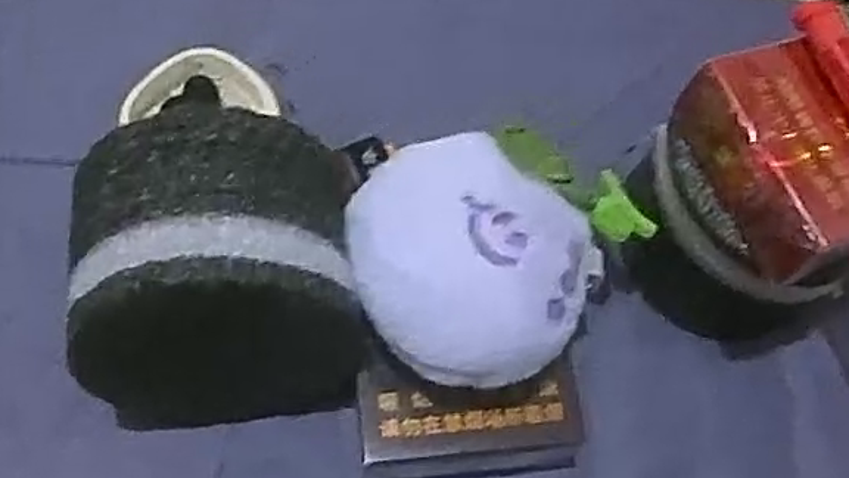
To shove the black knitted hat toward the middle of the image, which side of it do you press on, right or left?
Answer: left
If the arm reached for the image centre instead of the black knitted hat, which way would it need to shift to reach the black knitted hat, left or right?
Answer: left
